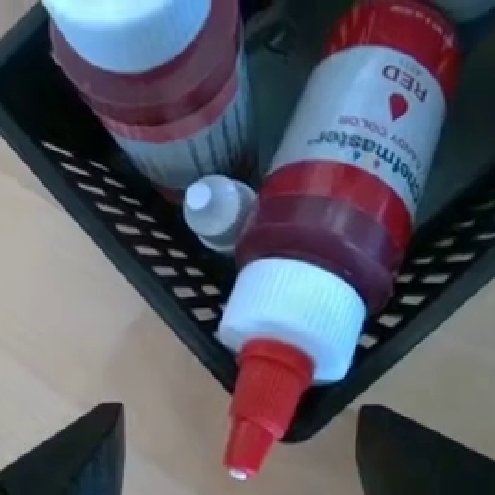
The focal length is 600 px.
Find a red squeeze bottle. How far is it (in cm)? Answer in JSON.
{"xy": [327, 233], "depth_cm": 12.0}
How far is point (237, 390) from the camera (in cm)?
11.8
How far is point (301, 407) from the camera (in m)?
0.126
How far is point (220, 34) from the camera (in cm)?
10.5
